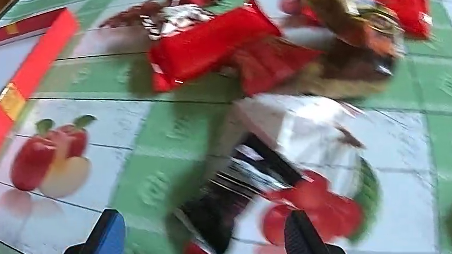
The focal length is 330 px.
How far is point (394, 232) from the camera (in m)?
0.139
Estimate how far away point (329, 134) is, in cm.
18.7
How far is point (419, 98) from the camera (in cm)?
18.3
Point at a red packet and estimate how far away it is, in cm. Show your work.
Position in the image: (180, 59)
Endpoints: (152, 70), (267, 17)
Span in the image = sqrt((267 - 152)^2 + (70 - 17)^2) = 127 px
Physical span ≈ 10.4 cm
Distance = focal length * physical span / span in the image = 330 * 10.4 / 127 = 27.0 cm
